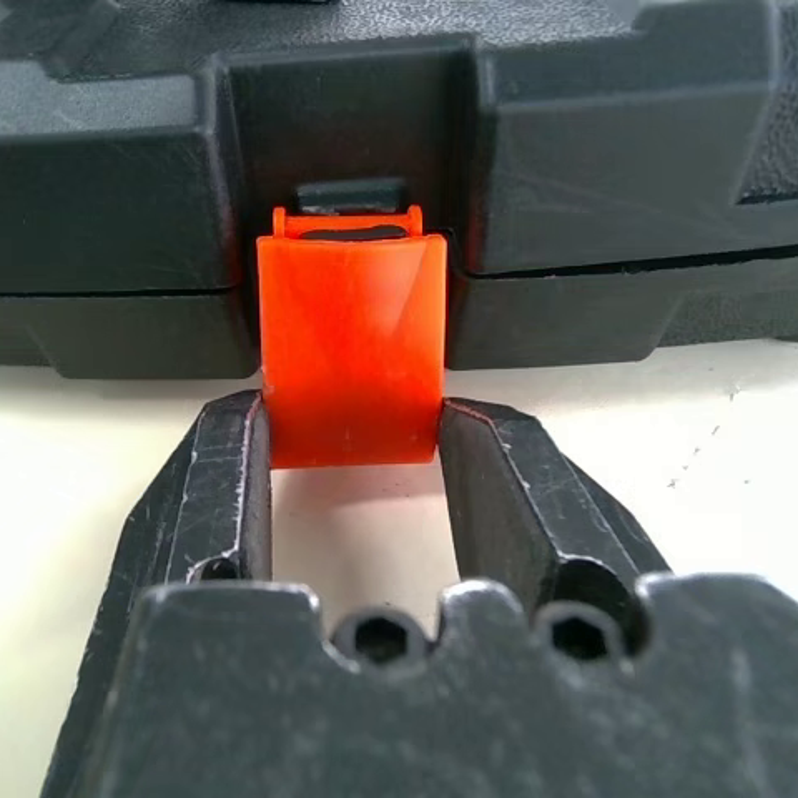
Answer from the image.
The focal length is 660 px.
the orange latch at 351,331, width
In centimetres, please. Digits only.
2.7

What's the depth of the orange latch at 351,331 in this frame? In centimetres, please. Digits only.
9.5

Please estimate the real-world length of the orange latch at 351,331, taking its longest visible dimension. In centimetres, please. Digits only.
3.8

